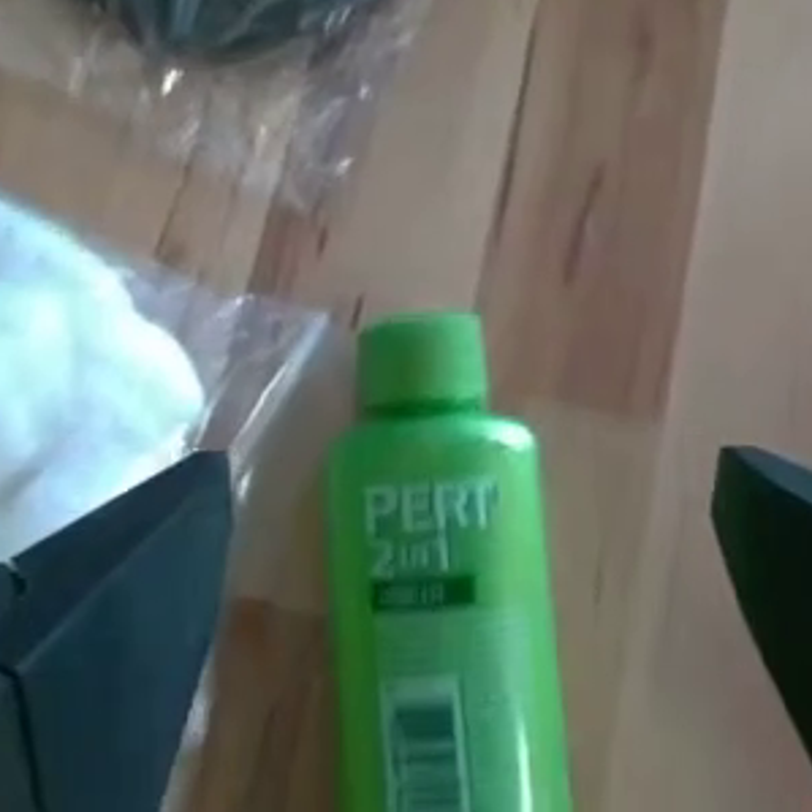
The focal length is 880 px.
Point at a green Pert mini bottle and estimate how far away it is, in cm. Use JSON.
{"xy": [438, 577], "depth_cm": 13.7}
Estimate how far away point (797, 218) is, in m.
0.192
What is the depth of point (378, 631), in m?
0.136
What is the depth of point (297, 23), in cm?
17.7
